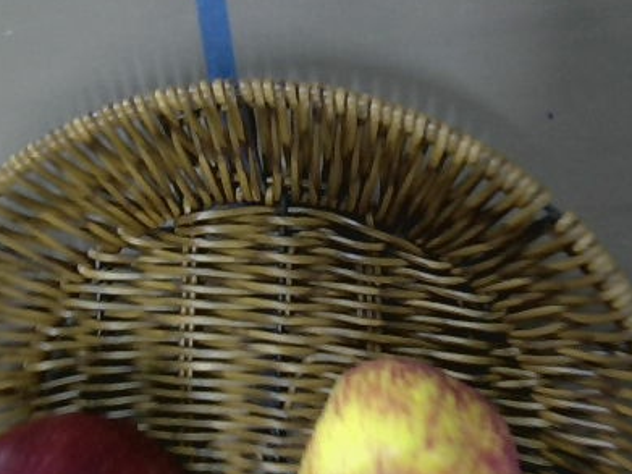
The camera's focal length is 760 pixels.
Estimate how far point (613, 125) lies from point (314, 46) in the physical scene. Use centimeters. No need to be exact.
approximately 10 centimeters

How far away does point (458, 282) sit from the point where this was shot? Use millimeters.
approximately 254 millimeters

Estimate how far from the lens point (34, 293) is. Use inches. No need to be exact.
approximately 11 inches

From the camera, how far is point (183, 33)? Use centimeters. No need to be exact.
approximately 26 centimeters

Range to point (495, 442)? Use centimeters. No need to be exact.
approximately 21 centimeters

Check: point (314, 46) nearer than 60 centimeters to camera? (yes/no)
yes

